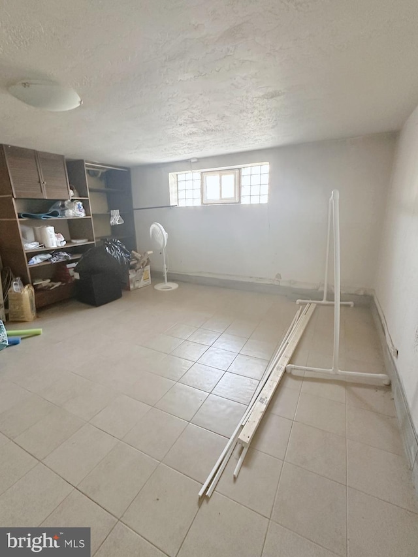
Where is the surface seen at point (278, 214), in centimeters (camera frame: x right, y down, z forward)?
(103, -95, 355)

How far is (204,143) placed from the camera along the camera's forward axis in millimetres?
3018

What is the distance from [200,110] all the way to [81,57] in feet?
3.26

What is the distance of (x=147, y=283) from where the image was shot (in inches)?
173

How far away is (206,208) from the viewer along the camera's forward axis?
408 centimetres

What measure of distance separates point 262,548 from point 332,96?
2673 millimetres

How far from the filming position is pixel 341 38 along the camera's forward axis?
116 centimetres

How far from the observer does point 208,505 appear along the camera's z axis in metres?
1.11

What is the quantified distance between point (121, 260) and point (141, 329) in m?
1.31

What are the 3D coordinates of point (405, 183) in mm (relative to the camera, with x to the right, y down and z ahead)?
(1772, -852, 2154)

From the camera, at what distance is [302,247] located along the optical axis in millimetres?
3498

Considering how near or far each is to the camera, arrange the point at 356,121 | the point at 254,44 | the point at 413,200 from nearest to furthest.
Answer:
the point at 254,44 → the point at 413,200 → the point at 356,121

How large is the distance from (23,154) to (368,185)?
433 centimetres

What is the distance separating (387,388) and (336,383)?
0.35m

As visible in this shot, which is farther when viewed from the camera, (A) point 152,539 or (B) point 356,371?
(B) point 356,371

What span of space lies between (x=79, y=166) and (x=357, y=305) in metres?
4.65

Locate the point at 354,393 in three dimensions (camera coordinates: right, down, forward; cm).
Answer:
(108, 85, 177)

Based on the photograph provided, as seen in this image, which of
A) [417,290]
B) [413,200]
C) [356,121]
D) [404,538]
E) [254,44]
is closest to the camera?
[404,538]

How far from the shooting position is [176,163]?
13.7 ft

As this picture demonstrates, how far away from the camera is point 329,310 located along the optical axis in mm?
3158

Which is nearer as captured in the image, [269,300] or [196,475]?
[196,475]

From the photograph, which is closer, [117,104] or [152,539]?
[152,539]

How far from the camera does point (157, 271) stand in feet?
16.2
